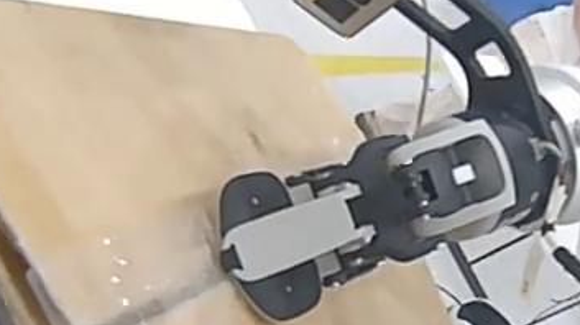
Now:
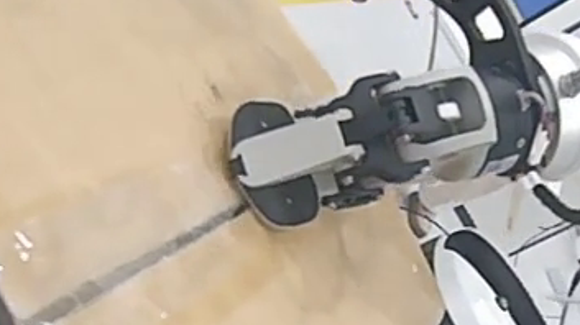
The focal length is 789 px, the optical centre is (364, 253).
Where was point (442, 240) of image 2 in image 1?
[456, 310]
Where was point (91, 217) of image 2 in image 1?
[137, 248]
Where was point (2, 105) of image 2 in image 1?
[60, 138]
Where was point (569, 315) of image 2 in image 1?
out of view
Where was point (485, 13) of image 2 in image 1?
moved
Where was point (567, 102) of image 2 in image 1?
out of view
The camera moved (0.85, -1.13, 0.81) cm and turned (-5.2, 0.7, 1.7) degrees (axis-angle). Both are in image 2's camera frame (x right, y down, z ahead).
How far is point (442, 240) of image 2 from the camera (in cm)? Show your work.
Same point in image 1: (456, 310)
Lens distortion: small
Without the rotation = (456, 310) rotated by (5.2, -0.7, -1.7) degrees = (447, 236)
Parallax in x = 447 - 442 = 5 px, too small to triangulate
Depth ≈ 223.6 cm
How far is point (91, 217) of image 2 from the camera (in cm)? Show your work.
Same point in image 1: (137, 248)
Lens distortion: small
Without the rotation = (137, 248) rotated by (5.2, -0.7, -1.7) degrees = (124, 183)
Parallax in y = 183 - 217 = -34 px
Pixels from centre = 183 - 253 = -70 px
Depth = (focal length · move down - pixels from centre · move ahead) / parallax = (789 · (-1.13) - (-70) · 0.81) / (-34) = (-891.57 - (-56.7)) / (-34) = -834.87 / (-34) = 24.6 cm
